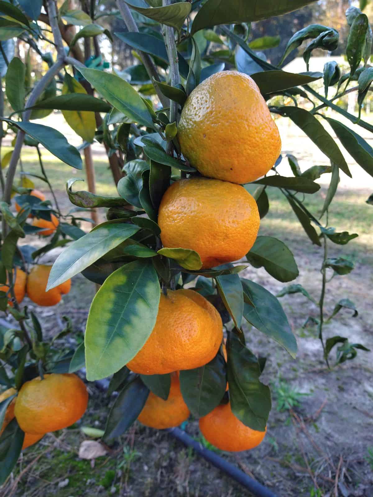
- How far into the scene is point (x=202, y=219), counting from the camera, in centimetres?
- 35.1 cm
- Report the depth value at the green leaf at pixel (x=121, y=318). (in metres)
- 0.336 m
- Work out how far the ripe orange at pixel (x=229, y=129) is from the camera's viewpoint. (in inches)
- 13.6 in
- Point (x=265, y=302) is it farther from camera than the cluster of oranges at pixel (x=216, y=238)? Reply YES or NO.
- YES
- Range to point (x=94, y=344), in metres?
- 0.321 m
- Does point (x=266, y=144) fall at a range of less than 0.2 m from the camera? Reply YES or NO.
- NO
